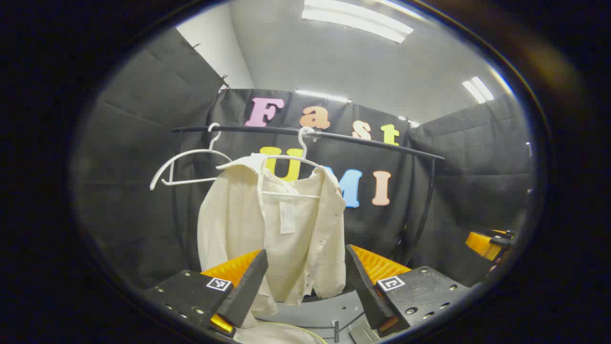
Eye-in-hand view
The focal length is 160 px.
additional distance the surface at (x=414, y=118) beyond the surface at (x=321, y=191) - 194.7 centimetres
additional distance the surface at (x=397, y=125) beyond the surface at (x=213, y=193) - 93.8 centimetres
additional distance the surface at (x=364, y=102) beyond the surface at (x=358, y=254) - 235.7 centimetres
